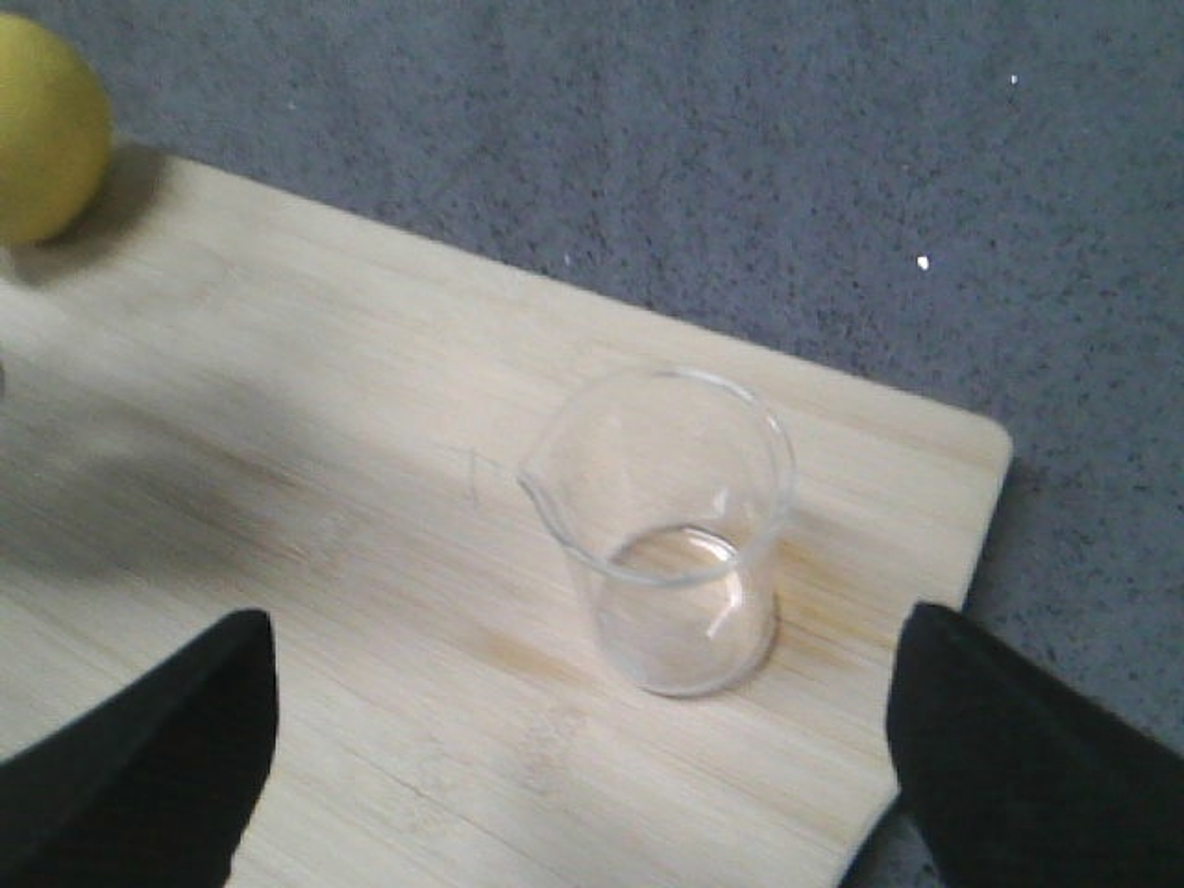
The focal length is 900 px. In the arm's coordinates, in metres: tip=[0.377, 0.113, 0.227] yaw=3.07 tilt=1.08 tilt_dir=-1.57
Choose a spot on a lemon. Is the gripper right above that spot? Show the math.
Lemon: pixel (56, 110)
Where the gripper would land: (664, 863)
Error right in the picture ≈ -0.180 m
Error up in the picture ≈ 0.226 m
Picture right, in the arm's axes = (cos(yaw), sin(yaw)) = (cos(3.07), sin(3.07)) = (-0.997, 0.072)
Picture up, in the arm's axes = (-sin(yaw), cos(yaw)) = (-0.072, -0.997)
Move = error right × picture right + error up × picture up = -0.180 × (-0.997, 0.072) + 0.226 × (-0.072, -0.997) = (0.163, -0.238) m
New position = tip + move = (0.377, 0.113) + (0.163, -0.238) = (0.540, -0.125) m
Length of the move = √(0.163² + (-0.238)²) = 0.288 m
Lined up (within 0.02 m)? 0.288 ≥ 0.02, so no
